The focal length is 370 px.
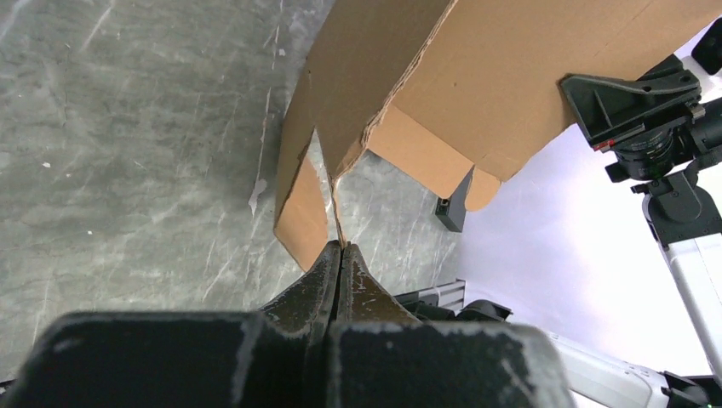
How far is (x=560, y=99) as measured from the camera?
1.260ft

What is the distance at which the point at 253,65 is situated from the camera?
0.312 m

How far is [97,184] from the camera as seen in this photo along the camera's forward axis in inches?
8.75

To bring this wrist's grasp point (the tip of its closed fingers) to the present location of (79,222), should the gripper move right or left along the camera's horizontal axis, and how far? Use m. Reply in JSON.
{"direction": "left", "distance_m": 0.161}

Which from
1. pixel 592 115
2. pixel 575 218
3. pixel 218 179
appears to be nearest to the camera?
pixel 218 179

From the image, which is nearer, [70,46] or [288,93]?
[70,46]

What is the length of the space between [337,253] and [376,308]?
46 millimetres

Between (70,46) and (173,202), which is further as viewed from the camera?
(173,202)

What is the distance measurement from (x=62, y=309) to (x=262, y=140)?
0.188 meters

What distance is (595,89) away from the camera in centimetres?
36.6

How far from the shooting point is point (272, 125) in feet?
1.106

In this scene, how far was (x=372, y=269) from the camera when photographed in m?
0.509

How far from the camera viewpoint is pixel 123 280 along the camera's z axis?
239 millimetres

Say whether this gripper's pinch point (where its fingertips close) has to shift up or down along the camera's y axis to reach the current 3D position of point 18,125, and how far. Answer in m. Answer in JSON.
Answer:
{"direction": "up", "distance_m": 0.060}

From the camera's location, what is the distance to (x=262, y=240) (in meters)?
0.338

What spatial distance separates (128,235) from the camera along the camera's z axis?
0.240 m

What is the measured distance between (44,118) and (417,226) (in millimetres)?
509

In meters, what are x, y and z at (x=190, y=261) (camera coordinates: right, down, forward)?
(-0.129, 0.042, 0.279)

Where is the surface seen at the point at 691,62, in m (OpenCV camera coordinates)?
(0.340, -0.148, 0.373)

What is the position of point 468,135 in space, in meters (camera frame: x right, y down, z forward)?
(0.129, -0.084, 0.435)

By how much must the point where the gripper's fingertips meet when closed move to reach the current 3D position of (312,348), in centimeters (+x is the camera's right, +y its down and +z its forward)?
(0.0, 0.1, -10.1)

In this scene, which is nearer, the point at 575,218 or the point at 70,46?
the point at 70,46

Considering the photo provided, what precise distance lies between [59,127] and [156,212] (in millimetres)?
74

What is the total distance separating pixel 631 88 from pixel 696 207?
0.526ft

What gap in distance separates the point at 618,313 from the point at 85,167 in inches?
33.74

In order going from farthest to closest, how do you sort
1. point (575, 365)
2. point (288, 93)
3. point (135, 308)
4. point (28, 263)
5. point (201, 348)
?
point (575, 365) → point (288, 93) → point (135, 308) → point (28, 263) → point (201, 348)

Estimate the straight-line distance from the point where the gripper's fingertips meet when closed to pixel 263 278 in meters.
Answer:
0.217
